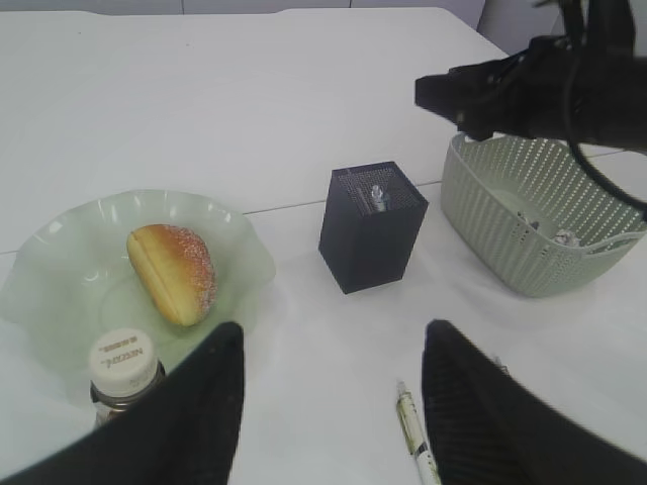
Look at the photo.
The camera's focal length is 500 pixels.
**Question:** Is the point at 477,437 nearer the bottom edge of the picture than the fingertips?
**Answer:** Yep.

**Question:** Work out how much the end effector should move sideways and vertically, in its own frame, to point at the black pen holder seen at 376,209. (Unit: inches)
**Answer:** 1.7 to the right, 3.0 down

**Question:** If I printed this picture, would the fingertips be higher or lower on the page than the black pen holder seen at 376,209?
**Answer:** Lower.

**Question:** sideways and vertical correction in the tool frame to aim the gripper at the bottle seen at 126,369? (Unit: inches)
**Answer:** 4.0 to the left, 3.2 down

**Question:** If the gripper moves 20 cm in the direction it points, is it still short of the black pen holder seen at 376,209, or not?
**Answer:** Yep.

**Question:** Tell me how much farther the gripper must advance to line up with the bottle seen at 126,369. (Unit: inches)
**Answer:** 4.1

